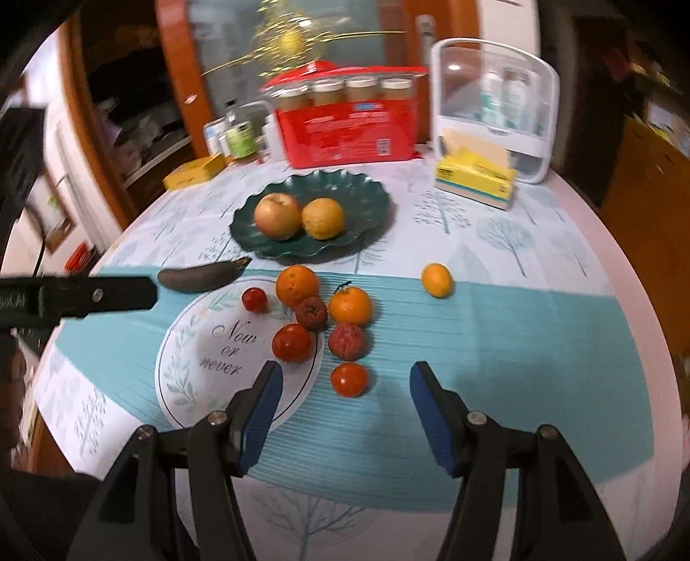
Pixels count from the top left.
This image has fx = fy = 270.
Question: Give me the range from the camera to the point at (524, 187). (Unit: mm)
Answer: 409 mm

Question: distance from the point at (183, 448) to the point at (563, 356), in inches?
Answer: 11.9 in

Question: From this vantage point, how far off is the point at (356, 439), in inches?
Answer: 7.2 in

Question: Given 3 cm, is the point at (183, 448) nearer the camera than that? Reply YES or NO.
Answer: NO

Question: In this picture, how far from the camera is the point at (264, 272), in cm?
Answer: 31.9 cm

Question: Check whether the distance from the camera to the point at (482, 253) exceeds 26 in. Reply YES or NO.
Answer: NO

